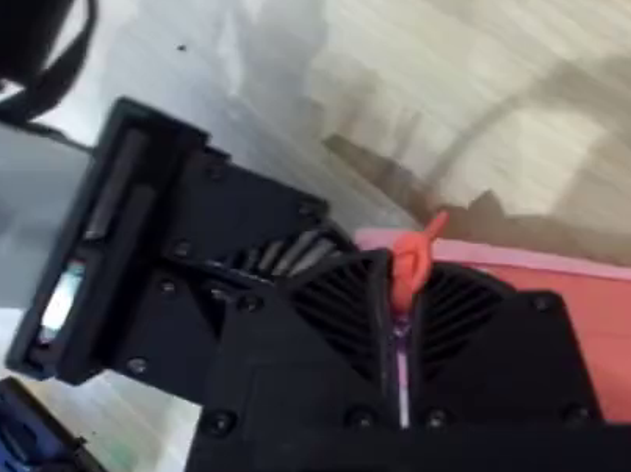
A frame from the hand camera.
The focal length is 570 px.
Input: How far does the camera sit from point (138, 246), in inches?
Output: 8.2 in
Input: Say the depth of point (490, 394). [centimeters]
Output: 12.9 cm
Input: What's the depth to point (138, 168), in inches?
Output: 8.1 in
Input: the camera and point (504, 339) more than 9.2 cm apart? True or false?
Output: true
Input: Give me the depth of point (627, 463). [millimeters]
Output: 96 mm
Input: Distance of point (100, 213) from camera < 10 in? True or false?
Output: true
